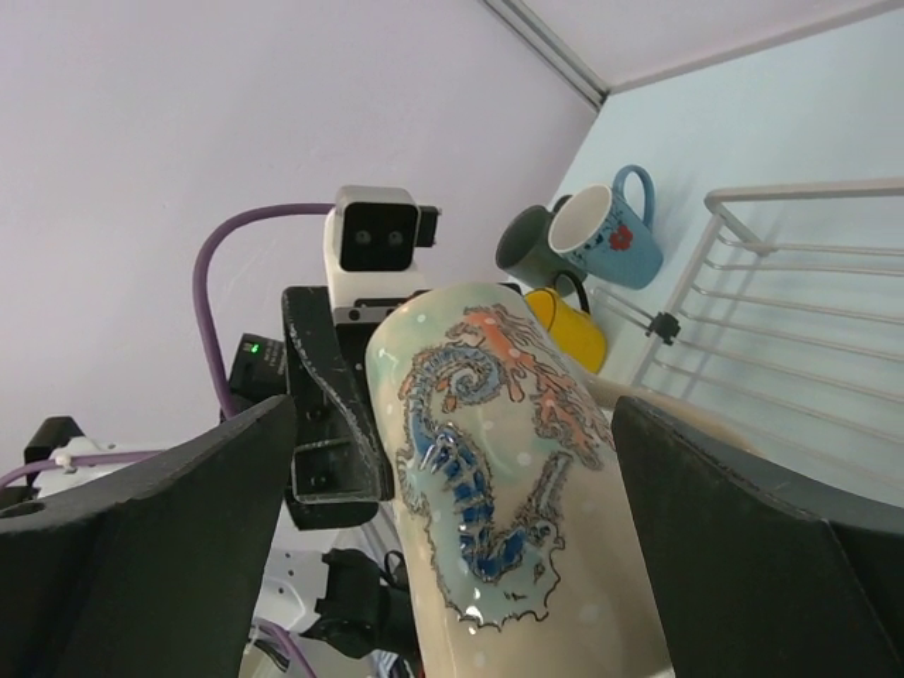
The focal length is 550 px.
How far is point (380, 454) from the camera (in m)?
0.19
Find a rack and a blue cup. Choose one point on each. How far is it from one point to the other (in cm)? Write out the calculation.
Rack: pixel (786, 302), depth ≈ 44.0 cm
Blue cup: pixel (598, 233), depth ≈ 52.2 cm
Gap in the image plane ≈ 14.9 cm
Depth gap = 52.2 - 44.0 = 8.2 cm
Straight-line distance = √(gap in the image plane² + depth gap²) = √(14.9² + 8.2²) = 17.0 cm
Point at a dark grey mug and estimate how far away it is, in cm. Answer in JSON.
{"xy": [526, 257], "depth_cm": 64.0}
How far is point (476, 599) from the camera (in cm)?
14.2
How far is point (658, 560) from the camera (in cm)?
11.5
